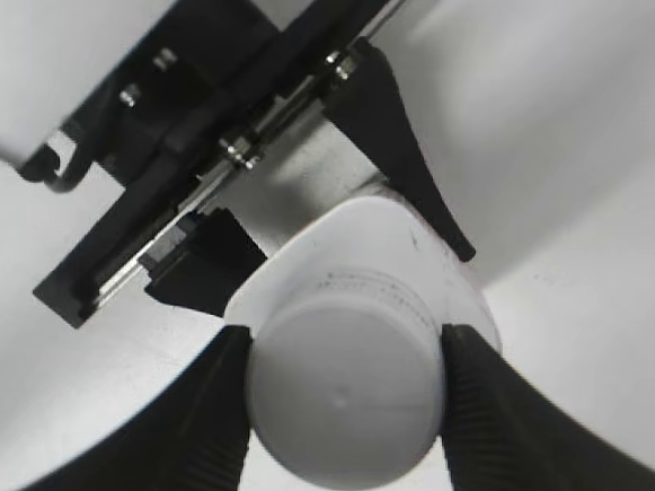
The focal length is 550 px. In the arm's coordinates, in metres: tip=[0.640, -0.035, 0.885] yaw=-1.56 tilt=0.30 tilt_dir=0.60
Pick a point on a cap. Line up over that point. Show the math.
Cap: at (345, 389)
Where the gripper would land: (347, 366)
Error right in the image ≈ 0.004 m
Error up in the image ≈ 0.006 m (as if seen from straight overhead; perspective puts the point's pixel below the landing spot)
Image right, in the arm's axes = (cos(yaw), sin(yaw)) = (cos(-1.56), sin(-1.56)) = (0.011, -1.000)
Image up, in the arm's axes = (-sin(yaw), cos(yaw)) = (1.000, 0.011)
Move = error right × image right + error up × image up = 0.004 × (0.011, -1.000) + 0.006 × (1.000, 0.011) = (0.006, -0.004) m
Target = tip + move = (0.640, -0.035) + (0.006, -0.004) = (0.646, -0.039) m
Length of the move = √(0.006² + (-0.004)²) = 0.007 m
Lined up already (within 0.02 m)? 0.007 < 0.02, so yes
